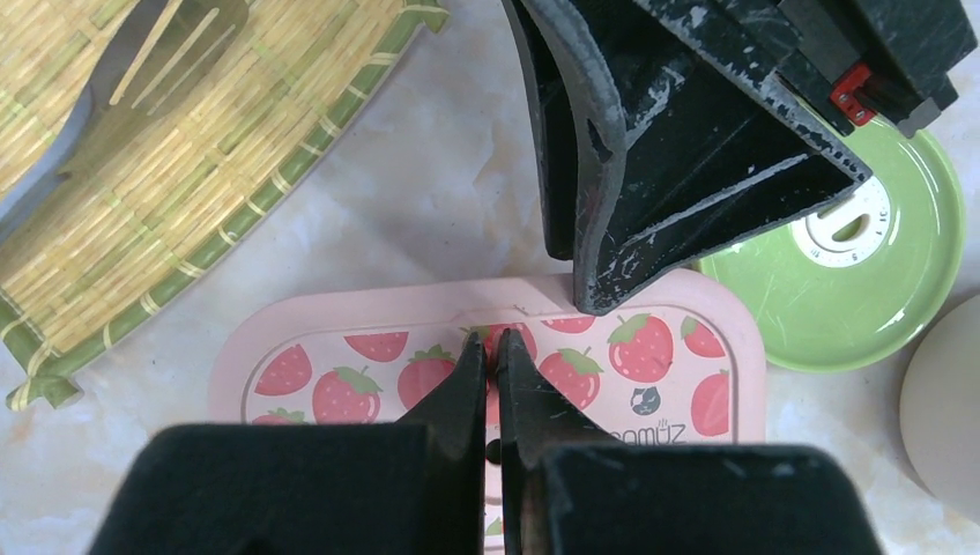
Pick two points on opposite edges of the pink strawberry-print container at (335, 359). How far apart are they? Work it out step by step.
True size: about 18.1 cm
Edges: (218, 357), (764, 357)
Apparent size = 764 - 218 = 546 px
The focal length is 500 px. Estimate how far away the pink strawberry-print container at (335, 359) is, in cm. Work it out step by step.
Distance from the camera = focal length * true size / apparent size = 500 * 18.1 / 546 = 16.6 cm
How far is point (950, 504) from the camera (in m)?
0.217
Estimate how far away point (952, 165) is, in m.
0.204
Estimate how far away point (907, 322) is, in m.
0.211
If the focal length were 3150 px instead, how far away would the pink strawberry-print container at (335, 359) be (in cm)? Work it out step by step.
Distance from the camera = focal length * true size / apparent size = 3150 * 18.1 / 546 = 104.4 cm
